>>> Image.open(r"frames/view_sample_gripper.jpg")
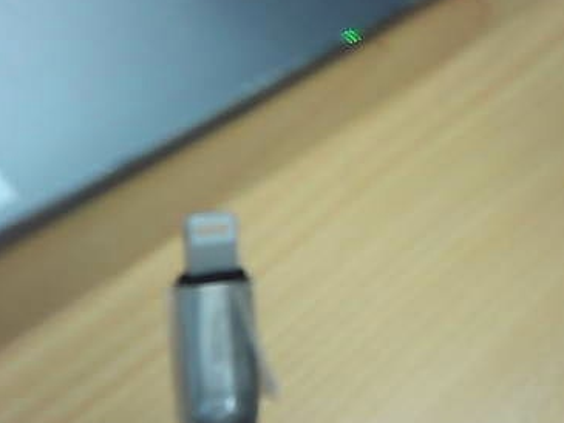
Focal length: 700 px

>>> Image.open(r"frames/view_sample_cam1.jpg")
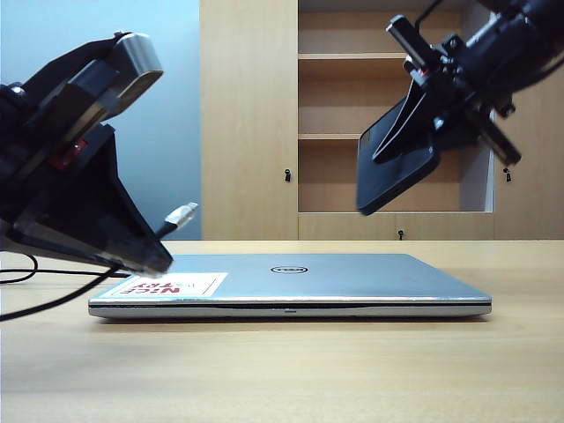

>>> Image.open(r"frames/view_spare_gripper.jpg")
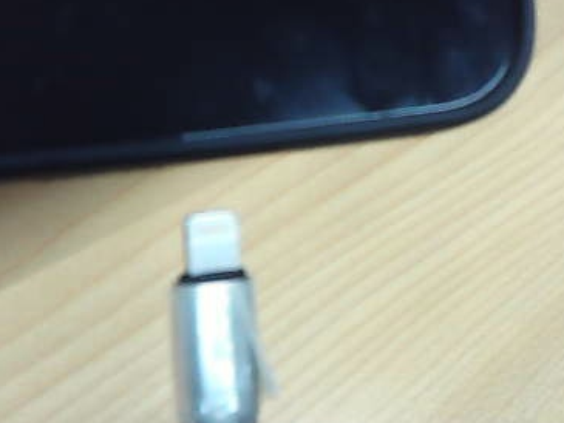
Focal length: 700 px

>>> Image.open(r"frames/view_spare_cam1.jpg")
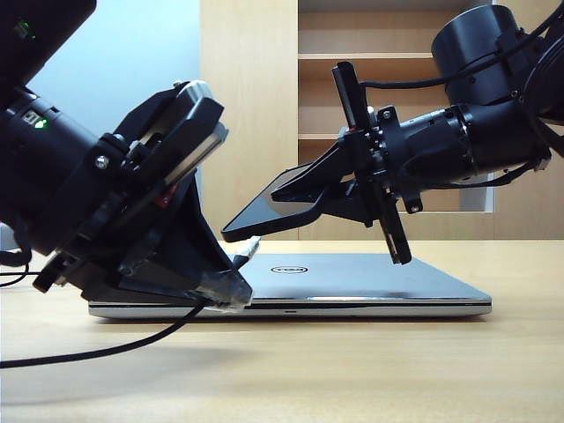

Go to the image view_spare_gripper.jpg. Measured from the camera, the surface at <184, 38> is 7.0 cm away.
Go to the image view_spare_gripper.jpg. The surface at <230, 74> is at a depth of 7.1 cm.
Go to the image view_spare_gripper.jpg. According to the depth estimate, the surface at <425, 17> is 7.8 cm from the camera.
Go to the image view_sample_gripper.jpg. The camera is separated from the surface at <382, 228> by 19.9 cm.
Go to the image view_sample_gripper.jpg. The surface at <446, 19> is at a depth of 24.3 cm.
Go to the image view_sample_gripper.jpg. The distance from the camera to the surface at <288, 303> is 18.1 cm.
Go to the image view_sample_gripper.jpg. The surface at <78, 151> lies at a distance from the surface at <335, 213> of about 7.2 cm.
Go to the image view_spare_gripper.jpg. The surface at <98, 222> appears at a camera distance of 15.4 cm.
